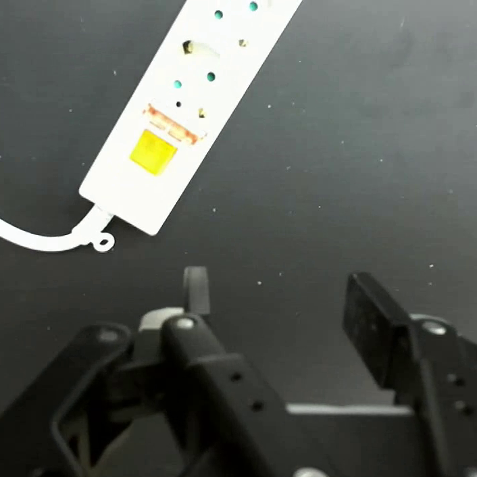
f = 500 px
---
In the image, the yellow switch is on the left.
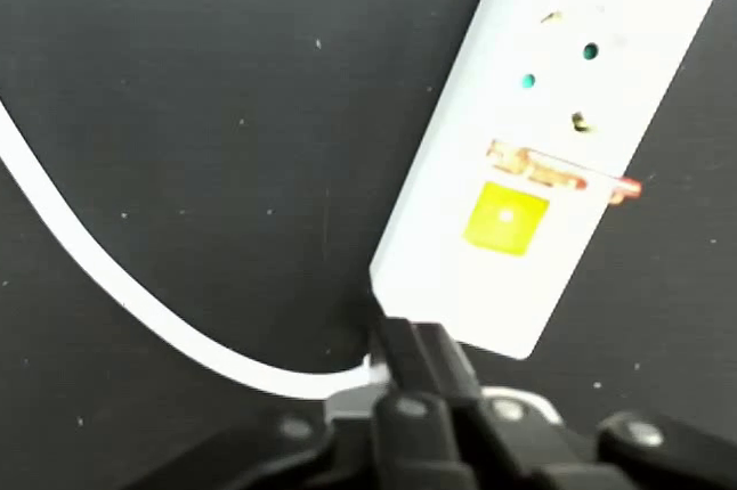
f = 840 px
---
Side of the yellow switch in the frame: right.
